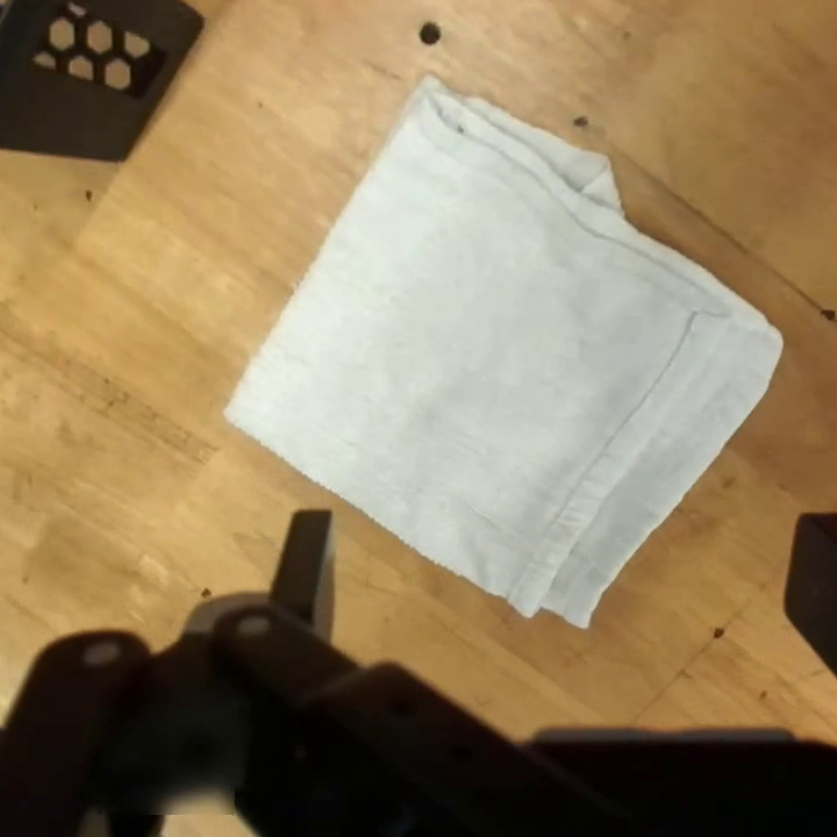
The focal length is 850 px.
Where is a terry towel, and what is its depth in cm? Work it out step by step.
Pixel: (510, 370)
Opposite edges: (331, 231), (695, 479)
Size in pixels = √((695 - 331)² + (479 - 231)²) = 440 px
True size ≈ 20.6 cm
Depth = focal length · true size / size in pixels = 850 · 20.6 / 440 = 39.8 cm
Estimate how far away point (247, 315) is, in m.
0.419
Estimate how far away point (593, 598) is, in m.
0.404
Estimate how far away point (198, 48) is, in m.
0.390
